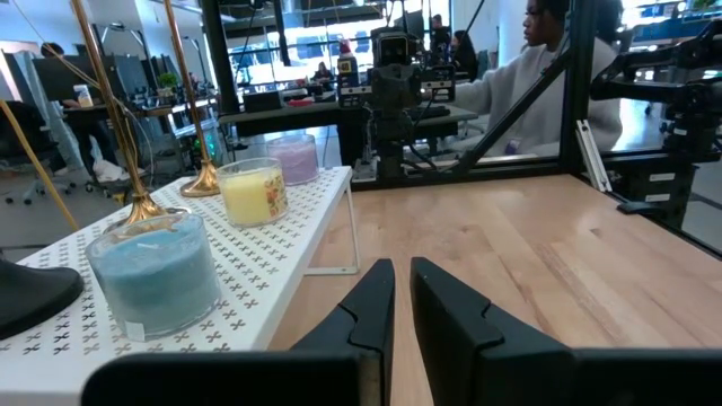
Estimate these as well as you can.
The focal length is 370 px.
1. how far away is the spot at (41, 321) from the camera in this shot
18.6cm
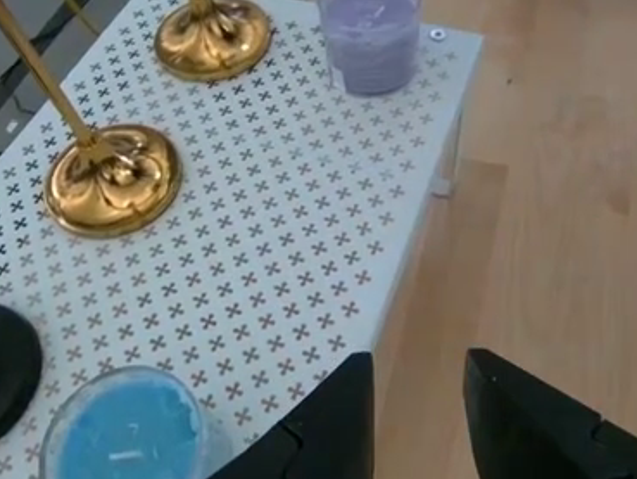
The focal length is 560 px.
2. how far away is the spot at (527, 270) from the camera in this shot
38.5cm
